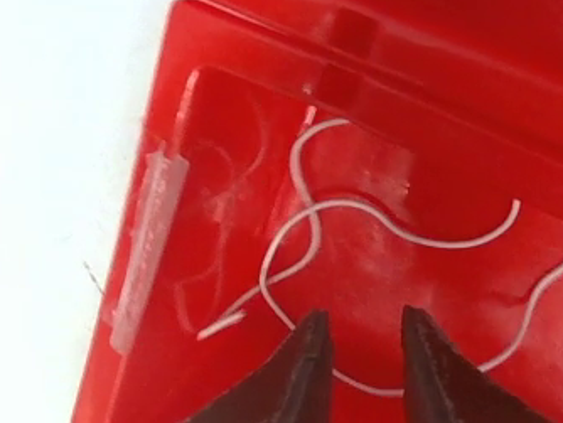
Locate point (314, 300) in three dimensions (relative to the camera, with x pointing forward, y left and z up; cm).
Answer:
(21.3, -1.1, -2.9)

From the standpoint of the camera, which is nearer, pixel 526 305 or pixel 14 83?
pixel 526 305

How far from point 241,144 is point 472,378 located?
0.260 ft

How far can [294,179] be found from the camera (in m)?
0.203

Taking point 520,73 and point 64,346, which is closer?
point 520,73

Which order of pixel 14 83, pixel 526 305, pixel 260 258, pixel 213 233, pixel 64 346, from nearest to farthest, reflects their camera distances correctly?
pixel 213 233, pixel 526 305, pixel 260 258, pixel 14 83, pixel 64 346

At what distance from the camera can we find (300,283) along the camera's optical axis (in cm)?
21.3

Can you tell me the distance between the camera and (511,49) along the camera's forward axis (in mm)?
108

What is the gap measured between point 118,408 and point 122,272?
3.6 centimetres

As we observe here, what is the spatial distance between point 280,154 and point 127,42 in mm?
65

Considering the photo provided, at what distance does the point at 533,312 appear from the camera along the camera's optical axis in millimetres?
187

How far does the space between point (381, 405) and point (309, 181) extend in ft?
0.255

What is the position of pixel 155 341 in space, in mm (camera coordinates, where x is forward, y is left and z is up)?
(156, 29, -30)

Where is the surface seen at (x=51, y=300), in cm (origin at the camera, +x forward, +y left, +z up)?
(25.7, 8.5, -3.4)

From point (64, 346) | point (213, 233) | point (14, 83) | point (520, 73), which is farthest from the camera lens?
point (64, 346)

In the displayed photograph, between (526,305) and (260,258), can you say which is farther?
(260,258)

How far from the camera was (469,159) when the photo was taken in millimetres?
112

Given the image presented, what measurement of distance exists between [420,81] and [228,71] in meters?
0.035

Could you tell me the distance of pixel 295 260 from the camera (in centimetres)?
21.1

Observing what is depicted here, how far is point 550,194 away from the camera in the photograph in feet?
0.357

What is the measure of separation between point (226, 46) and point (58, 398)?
0.648 ft

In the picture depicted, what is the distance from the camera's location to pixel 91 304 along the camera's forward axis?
0.250 m

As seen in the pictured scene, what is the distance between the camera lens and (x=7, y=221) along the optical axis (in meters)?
0.254
